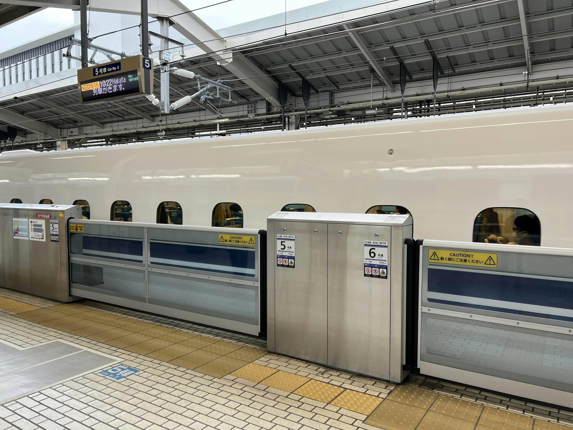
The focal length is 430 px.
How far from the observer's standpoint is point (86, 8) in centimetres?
790

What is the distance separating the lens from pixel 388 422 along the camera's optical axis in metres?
3.18

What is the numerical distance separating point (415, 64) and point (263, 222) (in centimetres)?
739

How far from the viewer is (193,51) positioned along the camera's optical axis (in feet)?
40.6

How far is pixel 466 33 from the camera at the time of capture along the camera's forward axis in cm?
955

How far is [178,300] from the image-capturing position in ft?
18.4

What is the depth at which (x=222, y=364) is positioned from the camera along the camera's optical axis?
429 centimetres

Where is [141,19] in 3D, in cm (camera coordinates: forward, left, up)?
(736, 249, 337)

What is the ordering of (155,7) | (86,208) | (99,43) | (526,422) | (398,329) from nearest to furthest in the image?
1. (526,422)
2. (398,329)
3. (86,208)
4. (155,7)
5. (99,43)

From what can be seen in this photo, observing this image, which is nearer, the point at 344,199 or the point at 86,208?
the point at 344,199

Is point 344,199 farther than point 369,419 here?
Yes

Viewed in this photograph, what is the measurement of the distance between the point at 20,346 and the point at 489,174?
18.4ft

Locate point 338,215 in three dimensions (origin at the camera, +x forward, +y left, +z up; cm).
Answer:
(422, -51, -1)

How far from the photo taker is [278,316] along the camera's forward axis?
4480mm

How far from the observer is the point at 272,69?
1311cm

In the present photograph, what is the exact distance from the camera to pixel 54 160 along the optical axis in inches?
365

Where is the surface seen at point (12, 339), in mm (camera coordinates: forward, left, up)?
(5070, 3248, -1469)

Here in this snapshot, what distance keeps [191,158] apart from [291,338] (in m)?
3.90

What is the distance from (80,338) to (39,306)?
2.01 meters

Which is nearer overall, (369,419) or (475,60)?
(369,419)

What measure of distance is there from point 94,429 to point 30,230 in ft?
16.9

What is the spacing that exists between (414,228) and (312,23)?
22.5 feet

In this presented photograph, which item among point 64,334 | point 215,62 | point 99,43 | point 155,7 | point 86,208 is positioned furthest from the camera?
point 99,43
